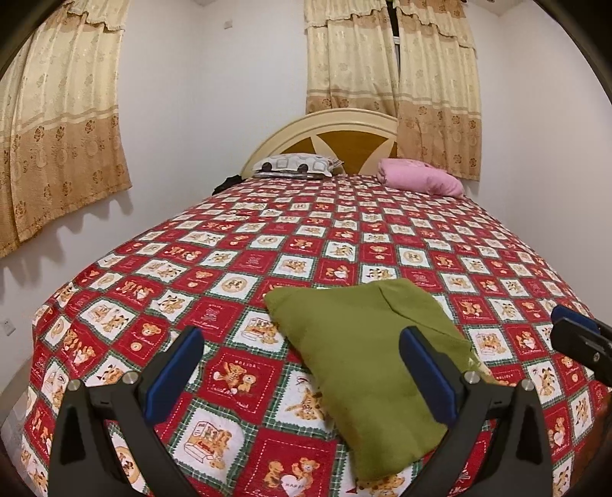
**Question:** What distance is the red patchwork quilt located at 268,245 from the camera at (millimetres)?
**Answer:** 579 millimetres

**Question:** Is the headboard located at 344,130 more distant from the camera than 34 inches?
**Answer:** yes

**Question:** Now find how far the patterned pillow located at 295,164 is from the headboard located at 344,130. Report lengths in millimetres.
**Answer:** 547 millimetres

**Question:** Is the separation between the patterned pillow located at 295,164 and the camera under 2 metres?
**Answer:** yes

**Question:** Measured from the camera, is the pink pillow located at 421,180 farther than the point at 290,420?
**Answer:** yes

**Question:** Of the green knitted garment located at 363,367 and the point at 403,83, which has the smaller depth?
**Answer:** the green knitted garment located at 363,367

